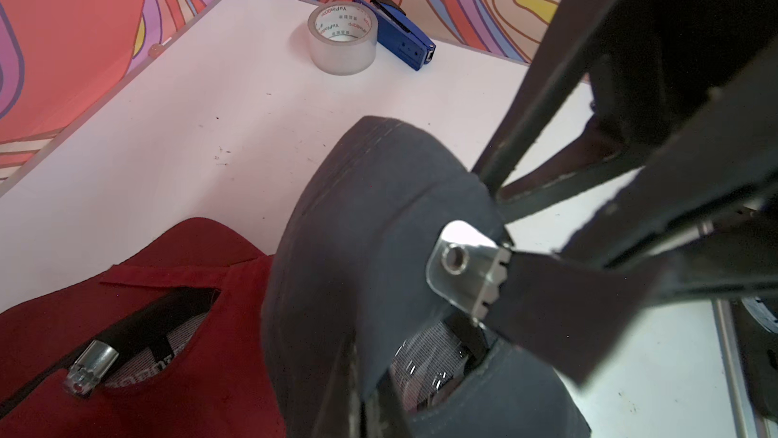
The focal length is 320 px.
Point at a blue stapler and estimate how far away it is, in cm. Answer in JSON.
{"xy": [398, 33], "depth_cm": 46.3}
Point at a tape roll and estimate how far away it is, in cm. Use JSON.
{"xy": [342, 35], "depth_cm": 46.4}
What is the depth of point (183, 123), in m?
0.397
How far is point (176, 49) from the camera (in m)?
0.473
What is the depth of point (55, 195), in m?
0.344
